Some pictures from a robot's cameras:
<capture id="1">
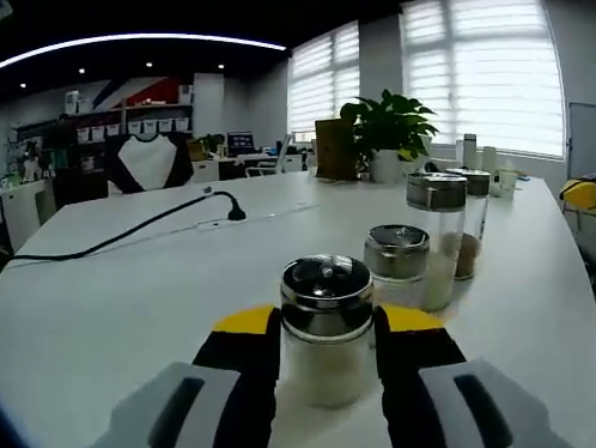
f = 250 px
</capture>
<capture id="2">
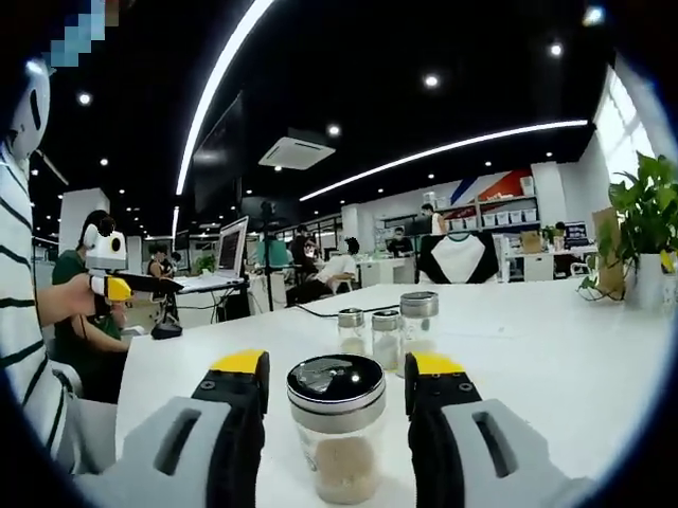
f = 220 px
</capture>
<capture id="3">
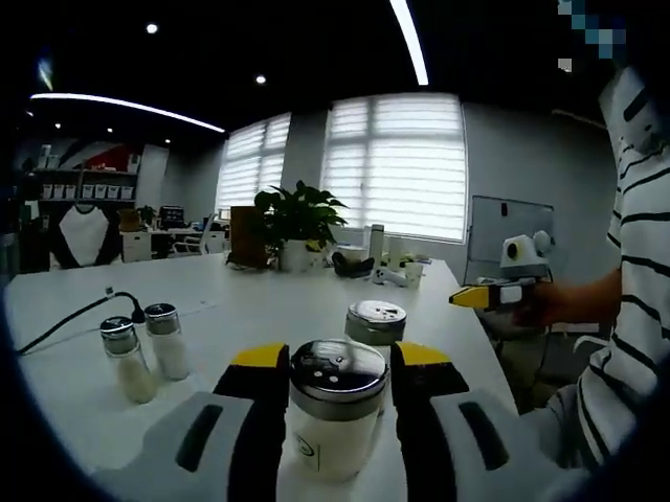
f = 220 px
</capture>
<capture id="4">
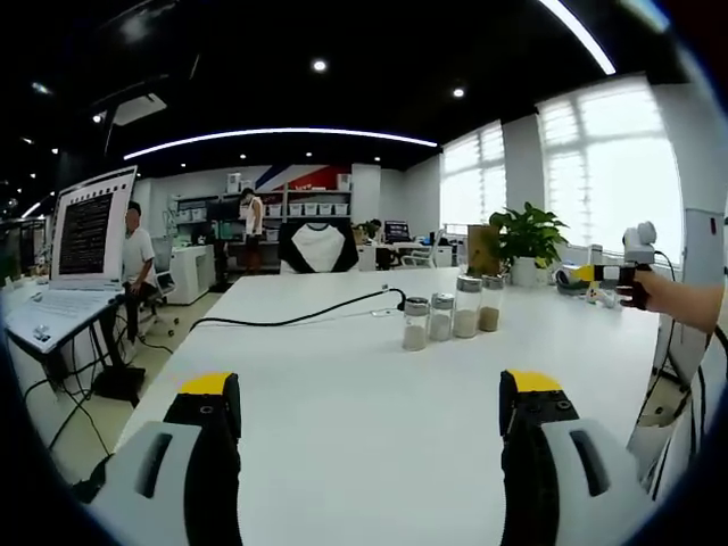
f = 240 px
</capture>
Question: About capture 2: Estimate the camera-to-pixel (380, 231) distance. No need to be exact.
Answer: Roughly 5.37m

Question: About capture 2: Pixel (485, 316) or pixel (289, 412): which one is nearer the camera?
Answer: Pixel (289, 412)

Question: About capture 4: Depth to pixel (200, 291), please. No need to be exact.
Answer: Roughly 2.84m

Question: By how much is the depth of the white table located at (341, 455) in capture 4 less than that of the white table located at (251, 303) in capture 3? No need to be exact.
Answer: 0.29m

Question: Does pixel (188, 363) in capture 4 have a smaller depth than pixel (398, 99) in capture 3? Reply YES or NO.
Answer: YES

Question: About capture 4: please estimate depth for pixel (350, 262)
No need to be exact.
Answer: Roughly 1.39m

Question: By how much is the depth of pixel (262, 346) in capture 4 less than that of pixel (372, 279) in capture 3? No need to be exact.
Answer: 0.45m

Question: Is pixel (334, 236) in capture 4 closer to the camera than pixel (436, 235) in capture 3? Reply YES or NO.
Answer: YES

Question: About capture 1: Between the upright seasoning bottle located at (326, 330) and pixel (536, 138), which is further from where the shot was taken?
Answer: Pixel (536, 138)

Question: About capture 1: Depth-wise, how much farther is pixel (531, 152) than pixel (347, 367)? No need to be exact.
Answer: Roughly 1.27m

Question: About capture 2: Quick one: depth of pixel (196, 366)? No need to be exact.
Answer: Roughly 0.32m

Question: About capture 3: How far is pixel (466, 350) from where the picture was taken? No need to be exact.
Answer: Roughly 0.31m

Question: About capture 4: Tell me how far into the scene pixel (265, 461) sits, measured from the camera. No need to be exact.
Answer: Roughly 0.16m

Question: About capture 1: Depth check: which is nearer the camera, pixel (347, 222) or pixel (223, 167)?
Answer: Pixel (347, 222)

